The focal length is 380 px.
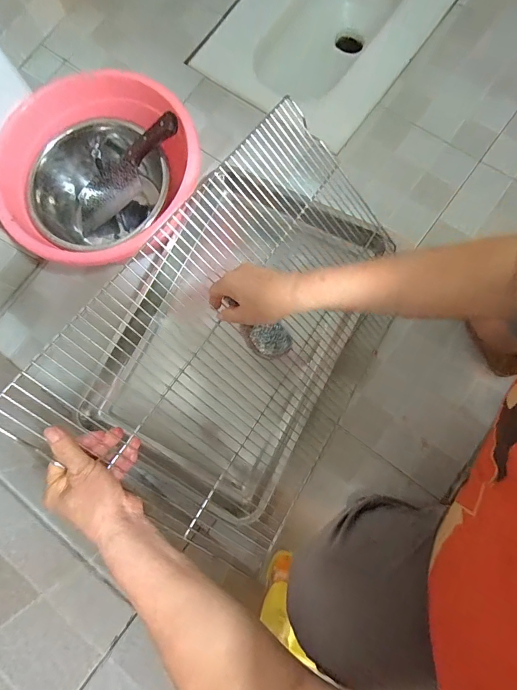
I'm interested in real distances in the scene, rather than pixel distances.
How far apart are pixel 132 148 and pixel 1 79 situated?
237mm

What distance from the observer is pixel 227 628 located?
1.008 ft

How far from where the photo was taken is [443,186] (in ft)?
2.347

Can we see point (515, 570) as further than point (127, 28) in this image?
No

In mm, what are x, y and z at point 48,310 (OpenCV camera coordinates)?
(-421, -70, 757)

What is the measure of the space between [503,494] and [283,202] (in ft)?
1.979

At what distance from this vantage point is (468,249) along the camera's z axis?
1.082ft

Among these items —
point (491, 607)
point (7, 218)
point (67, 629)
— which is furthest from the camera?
point (7, 218)

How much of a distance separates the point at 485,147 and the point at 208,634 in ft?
3.131

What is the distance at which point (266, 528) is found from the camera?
66.7 cm

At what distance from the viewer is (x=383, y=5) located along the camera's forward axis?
3.001ft

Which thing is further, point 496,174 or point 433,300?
point 496,174

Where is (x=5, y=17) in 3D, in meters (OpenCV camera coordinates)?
(-0.531, -0.687, 0.791)

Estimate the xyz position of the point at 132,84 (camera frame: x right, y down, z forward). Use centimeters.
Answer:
(-22.8, -47.3, 68.5)

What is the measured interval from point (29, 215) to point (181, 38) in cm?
65.9

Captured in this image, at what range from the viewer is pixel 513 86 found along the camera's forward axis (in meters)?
0.858

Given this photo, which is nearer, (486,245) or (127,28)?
(486,245)

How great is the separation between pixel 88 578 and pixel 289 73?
1.201 metres

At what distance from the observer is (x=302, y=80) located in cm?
104.7

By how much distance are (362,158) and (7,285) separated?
73.8 centimetres

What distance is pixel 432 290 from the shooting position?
0.349 m

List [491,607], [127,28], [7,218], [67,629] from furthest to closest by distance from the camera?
[127,28] > [7,218] > [67,629] > [491,607]

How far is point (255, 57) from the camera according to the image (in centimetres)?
101.3
